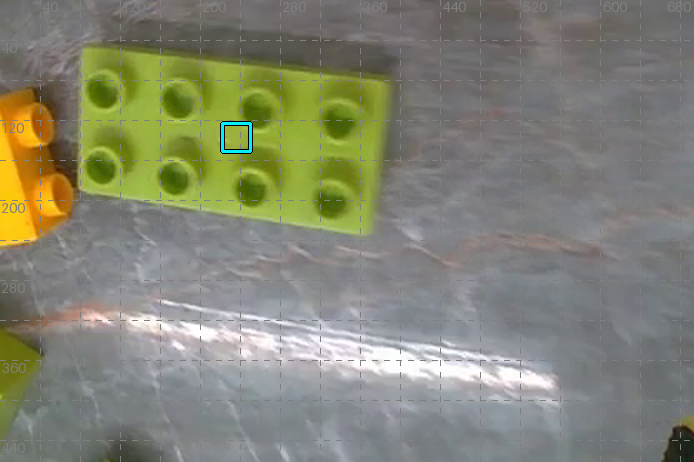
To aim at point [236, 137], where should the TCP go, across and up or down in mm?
left 9 / up 11
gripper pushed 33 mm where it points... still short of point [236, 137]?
Yes.
